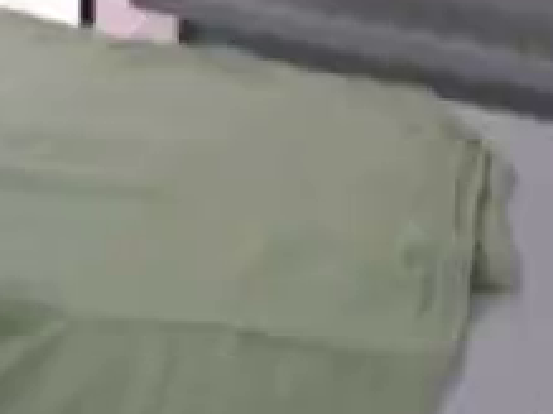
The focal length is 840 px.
I'd like to know how much farther the point at <493, 167> is than the point at <31, 167> from where the camera is.
a: 31 millimeters
b: 53 millimeters
c: 18 millimeters
d: 93 millimeters
d
I'd like to know how much farther the point at <84, 56> is than the point at <119, 124> from where the camera is.
a: 202 millimeters
b: 125 millimeters
c: 77 millimeters
b
I'd like to know how much farther the point at <69, 248> is than the point at <488, 387> from where the camera is.
a: 98 millimeters
b: 60 millimeters
c: 258 millimeters
d: 159 millimeters
b
Give me the depth of the point at <61, 150>.
a: 822 millimeters
b: 481 millimeters
b
